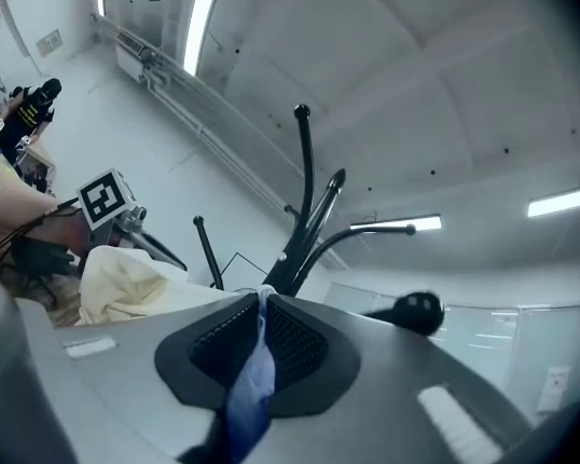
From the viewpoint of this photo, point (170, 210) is 2.03 m away.
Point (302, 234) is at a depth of 0.25 m.
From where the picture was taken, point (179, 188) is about 2.09 m away.
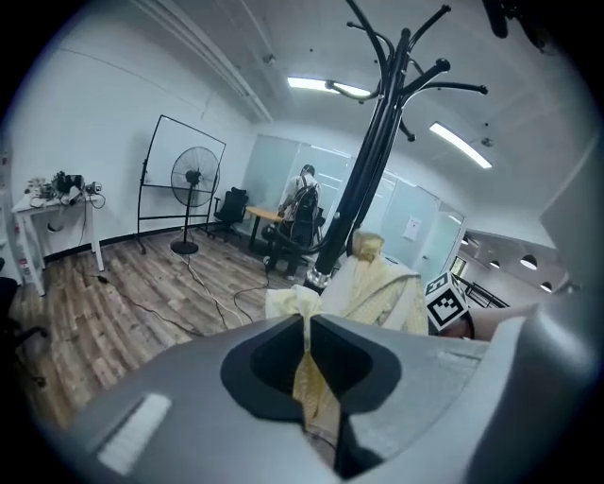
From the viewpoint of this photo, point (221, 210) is 2.57 m away.
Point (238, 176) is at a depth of 2.88 m.
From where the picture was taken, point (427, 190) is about 2.26 m away.
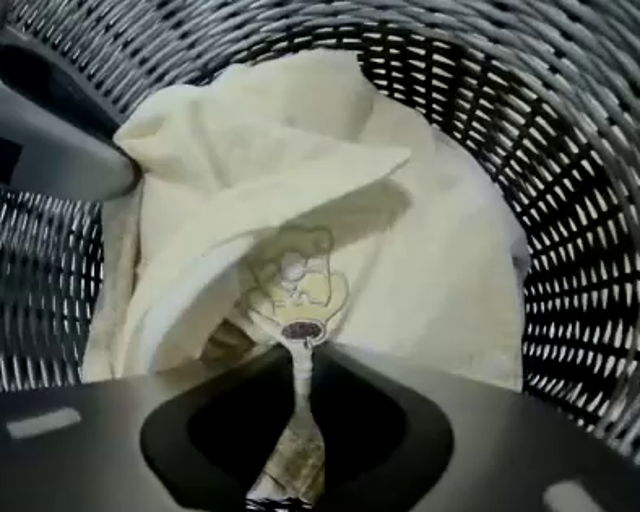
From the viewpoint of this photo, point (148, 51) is 0.11 m away.
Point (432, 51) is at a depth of 0.10 m.
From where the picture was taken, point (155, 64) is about 0.13 m away.
